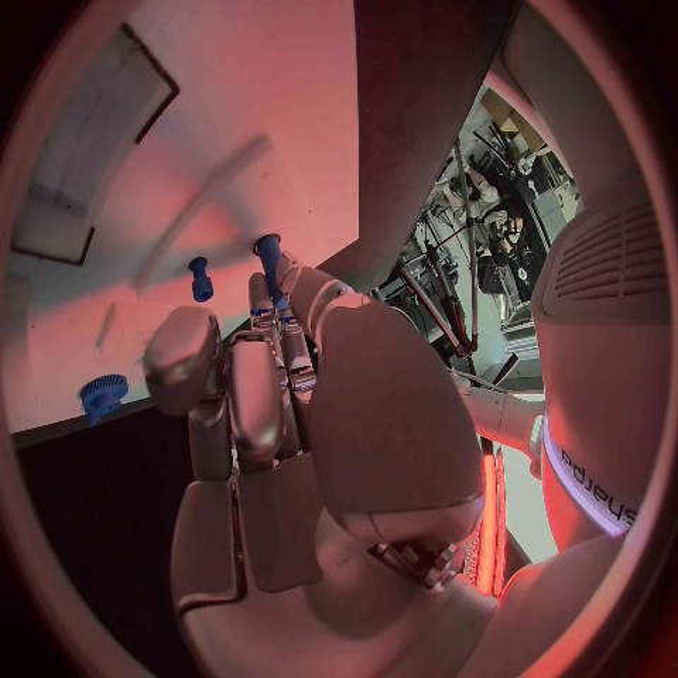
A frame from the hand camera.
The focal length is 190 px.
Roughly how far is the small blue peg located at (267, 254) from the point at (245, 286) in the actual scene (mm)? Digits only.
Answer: 58
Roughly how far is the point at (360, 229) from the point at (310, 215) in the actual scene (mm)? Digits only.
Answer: 96
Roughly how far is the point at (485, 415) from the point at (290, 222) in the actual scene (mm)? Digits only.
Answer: 476
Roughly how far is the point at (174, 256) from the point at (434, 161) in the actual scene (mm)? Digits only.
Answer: 238
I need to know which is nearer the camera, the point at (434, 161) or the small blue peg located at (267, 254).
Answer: small blue peg located at (267, 254)
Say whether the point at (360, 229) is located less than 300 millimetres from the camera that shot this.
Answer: yes
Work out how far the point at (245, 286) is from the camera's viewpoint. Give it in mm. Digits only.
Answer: 164
